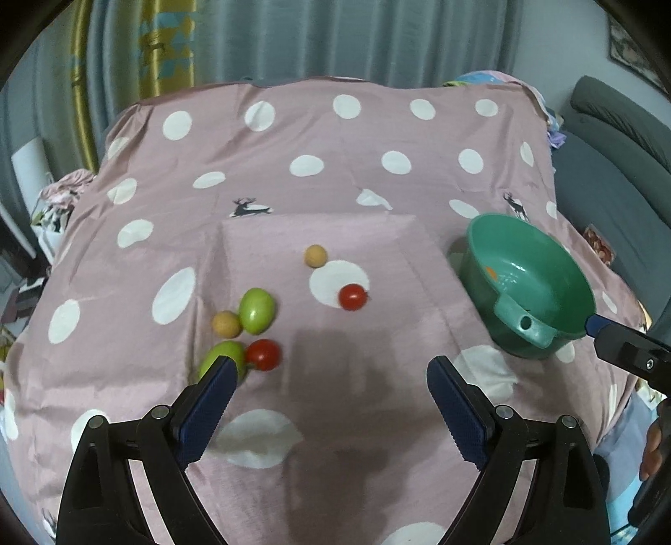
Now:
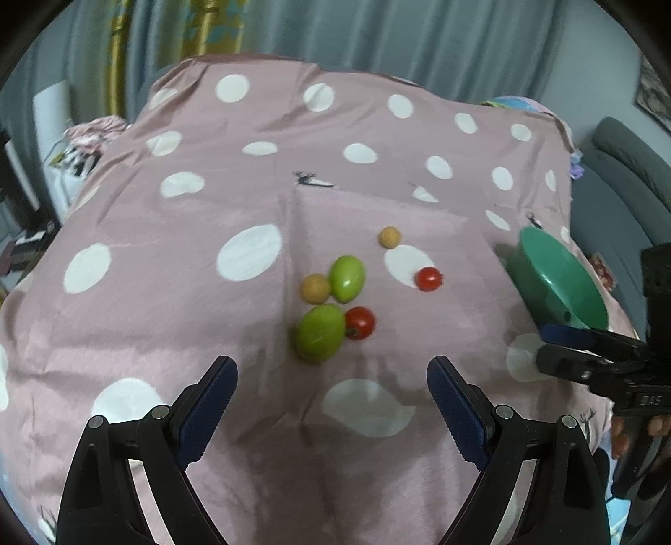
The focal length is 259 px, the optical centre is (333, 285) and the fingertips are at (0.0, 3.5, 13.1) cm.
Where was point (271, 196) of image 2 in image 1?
[199, 235]
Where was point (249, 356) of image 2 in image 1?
[162, 393]
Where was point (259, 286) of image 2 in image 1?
[174, 329]
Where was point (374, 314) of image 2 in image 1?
[281, 343]
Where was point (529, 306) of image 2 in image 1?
[481, 312]
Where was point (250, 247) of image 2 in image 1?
[173, 292]
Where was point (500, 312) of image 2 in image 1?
[439, 324]
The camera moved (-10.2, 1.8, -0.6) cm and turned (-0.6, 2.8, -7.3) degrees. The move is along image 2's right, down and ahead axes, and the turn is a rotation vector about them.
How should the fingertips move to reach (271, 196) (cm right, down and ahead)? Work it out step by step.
Same point in image 1: (199, 235)
Lens distortion: too large to triangulate
Estimated depth ≈ 30.0 cm
Right of the camera ≈ -7.7 cm
Down from the camera ≈ -11.1 cm
From the fingertips = (right, down, depth) − fingertips = (-7.7, -11.1, 30.0) − (0.0, 3.5, 13.1) = (-7.7, -14.6, 16.9) cm
Would the fingertips close on that exact spot? no
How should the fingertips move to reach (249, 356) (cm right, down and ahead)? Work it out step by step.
Same point in image 1: (162, 393)
Lens distortion: too large to triangulate
Estimated depth ≈ 16.5 cm
Right of the camera ≈ -5.7 cm
Down from the camera ≈ 4.8 cm
From the fingertips = (right, down, depth) − fingertips = (-5.7, 4.8, 16.5) − (0.0, 3.5, 13.1) = (-5.7, 1.3, 3.4) cm
Would the fingertips close on that exact spot? no
